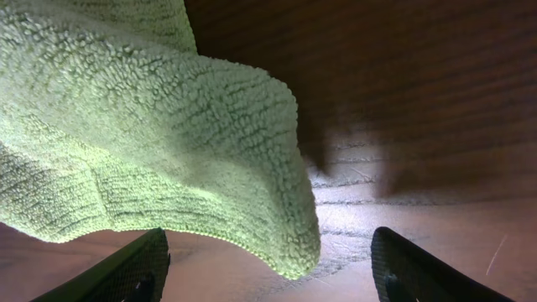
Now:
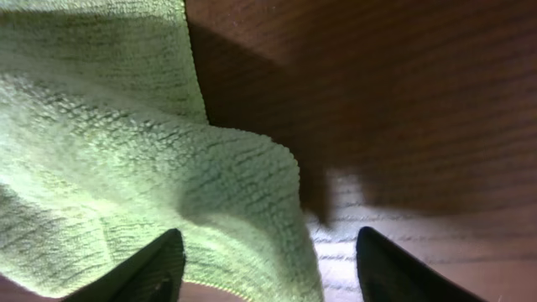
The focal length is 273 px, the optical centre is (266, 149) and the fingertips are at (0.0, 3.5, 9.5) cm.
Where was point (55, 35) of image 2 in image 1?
out of view
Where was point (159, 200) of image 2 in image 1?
[145, 139]
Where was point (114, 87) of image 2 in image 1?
[91, 16]
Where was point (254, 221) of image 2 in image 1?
[248, 158]
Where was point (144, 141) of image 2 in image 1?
[123, 67]
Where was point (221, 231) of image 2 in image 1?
[213, 175]
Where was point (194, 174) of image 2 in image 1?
[180, 105]
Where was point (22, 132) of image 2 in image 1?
out of view
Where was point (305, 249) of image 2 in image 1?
[302, 188]
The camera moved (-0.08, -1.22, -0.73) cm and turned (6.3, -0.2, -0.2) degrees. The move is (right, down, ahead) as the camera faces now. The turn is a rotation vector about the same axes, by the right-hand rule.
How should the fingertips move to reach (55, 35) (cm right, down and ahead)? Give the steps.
Match in image 1: out of view, so can't triangulate
Estimated depth ≈ 11.8 cm
Right of the camera = (x - centre x) · depth / focal length = (55 - 266) · 11.8 / 273 = -9.1 cm
Down from the camera = (y - centre y) · depth / focal length = (35 - 149) · 11.8 / 273 = -4.9 cm
Offset = (right, down, depth) - fingertips = (-9.1, -4.9, 11.8) - (0.0, 3.5, 9.5) = (-9.1, -8.4, 2.3) cm
Between the fingers? no
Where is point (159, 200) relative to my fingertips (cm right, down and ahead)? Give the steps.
Match in image 1: (145, 139)
Lens distortion: small
Corrected for the turn = (145, 139) rotated by (-6.3, 0.2, 0.2) degrees = (146, 169)
Parallax in y = 169 - 200 = -31 px
Pixels from centre = 169 - 149 = 20 px
Depth = (focal length · move down - pixels from centre · move ahead) / parallax = (273 · (-1.22) - 20 · (-0.73)) / (-31) = (-333.06 - (-14.6)) / (-31) = -318.46 / (-31) = 10.3 cm
Right of the camera = (x - centre x) · depth / focal length = (159 - 266) · 10.3 / 273 = -4.0 cm
Down from the camera = (y - centre y) · depth / focal length = (200 - 149) · 10.3 / 273 = 1.9 cm
Offset = (right, down, depth) - fingertips = (-4.0, 1.9, 10.3) - (0.0, 3.5, 9.5) = (-4.0, -1.6, 0.8) cm
Between the fingers? maybe
